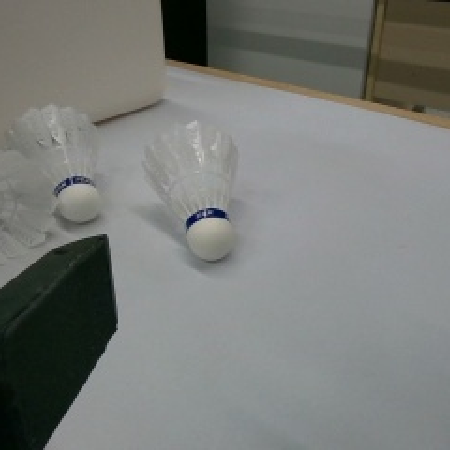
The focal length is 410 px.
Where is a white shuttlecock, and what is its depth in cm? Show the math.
Position in the image: (51, 135)
Endpoints: (30, 108), (100, 199)
Span in pixels = √((100 - 30)² + (199 - 108)²) = 115 px
Real span ≈ 7.8 cm
Depth = focal length · real span / span in pixels = 410 · 7.8 / 115 = 27.8 cm
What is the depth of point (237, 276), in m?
0.22
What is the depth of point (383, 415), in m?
0.15
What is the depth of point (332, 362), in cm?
17.4
